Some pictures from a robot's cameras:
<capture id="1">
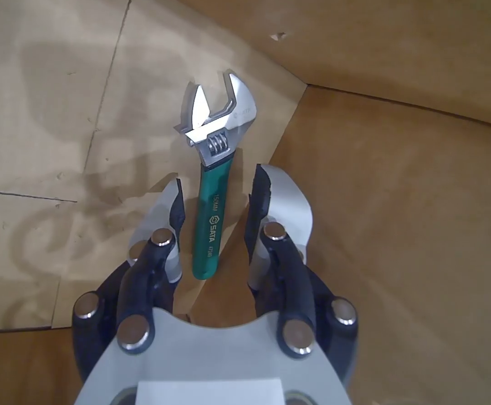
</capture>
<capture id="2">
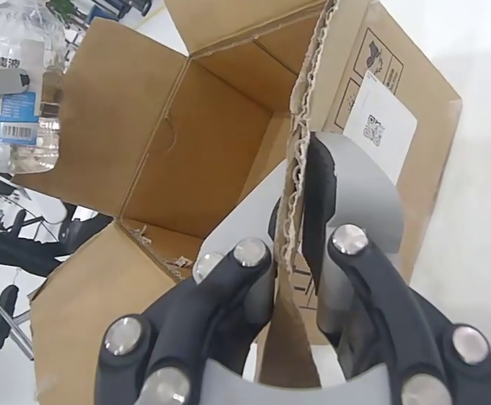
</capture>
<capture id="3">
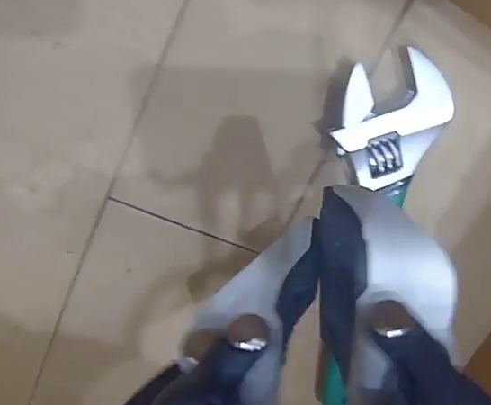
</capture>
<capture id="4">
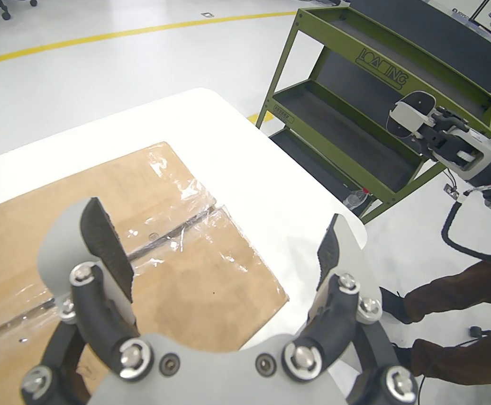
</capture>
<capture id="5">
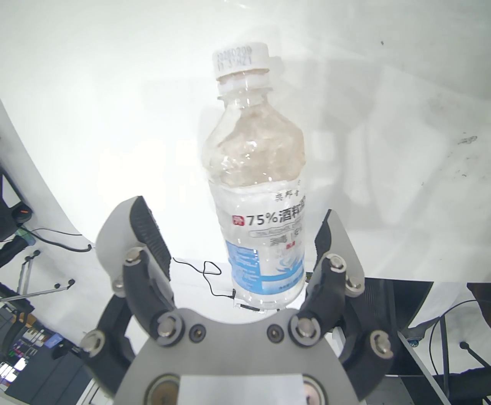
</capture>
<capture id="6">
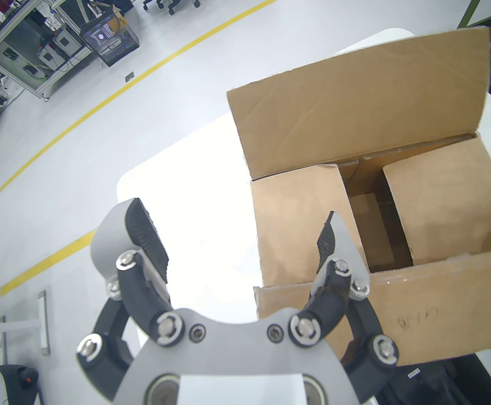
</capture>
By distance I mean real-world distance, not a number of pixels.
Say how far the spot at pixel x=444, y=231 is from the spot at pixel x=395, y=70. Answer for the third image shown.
66 millimeters
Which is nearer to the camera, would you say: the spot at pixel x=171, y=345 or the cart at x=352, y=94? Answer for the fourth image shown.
the spot at pixel x=171, y=345
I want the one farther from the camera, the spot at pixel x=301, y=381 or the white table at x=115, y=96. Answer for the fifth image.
the white table at x=115, y=96
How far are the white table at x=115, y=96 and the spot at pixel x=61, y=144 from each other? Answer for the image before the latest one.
96 millimeters
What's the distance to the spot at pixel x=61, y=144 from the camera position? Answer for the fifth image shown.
181 millimeters
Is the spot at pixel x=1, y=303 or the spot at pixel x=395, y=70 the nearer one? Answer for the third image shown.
the spot at pixel x=395, y=70
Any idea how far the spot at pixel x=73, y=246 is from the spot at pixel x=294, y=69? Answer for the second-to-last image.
1998 millimeters
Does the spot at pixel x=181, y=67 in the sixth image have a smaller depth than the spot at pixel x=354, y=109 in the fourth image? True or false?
false
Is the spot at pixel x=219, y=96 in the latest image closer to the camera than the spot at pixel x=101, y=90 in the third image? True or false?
false
